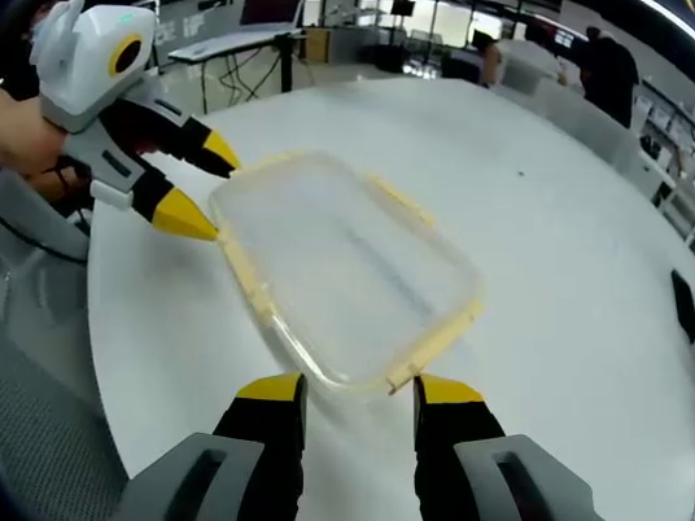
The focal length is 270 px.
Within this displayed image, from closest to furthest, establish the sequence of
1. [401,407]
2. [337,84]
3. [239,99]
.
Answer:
[401,407] → [337,84] → [239,99]

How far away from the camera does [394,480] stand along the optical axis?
0.410 feet

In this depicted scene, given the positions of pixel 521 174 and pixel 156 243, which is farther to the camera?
pixel 521 174

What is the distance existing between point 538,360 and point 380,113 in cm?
47.2

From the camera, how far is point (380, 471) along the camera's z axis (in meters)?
0.129

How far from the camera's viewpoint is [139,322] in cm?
17.7

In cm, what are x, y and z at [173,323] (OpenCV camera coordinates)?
(-13.7, 5.0, 18.1)

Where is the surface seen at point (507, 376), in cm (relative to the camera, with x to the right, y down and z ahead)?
(12.0, 8.8, 16.9)

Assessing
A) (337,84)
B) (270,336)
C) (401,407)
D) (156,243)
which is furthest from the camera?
(337,84)

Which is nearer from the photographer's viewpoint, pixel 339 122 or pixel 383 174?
pixel 383 174

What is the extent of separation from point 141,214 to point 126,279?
115 mm

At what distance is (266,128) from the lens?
396 mm

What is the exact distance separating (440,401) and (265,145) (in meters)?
0.379

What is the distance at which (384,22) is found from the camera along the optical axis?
3.563 m

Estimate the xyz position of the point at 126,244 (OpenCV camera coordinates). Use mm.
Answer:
(-241, -16, 228)

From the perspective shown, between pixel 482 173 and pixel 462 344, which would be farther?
pixel 482 173

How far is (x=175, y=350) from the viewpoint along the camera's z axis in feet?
0.550

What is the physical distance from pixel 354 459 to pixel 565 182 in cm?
54.8

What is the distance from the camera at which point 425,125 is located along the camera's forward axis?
17.55 inches

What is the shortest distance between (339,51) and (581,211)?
5.071 m

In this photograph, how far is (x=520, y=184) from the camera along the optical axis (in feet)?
1.128

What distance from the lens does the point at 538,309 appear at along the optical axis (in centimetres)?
20.8

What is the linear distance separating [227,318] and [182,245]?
100 millimetres
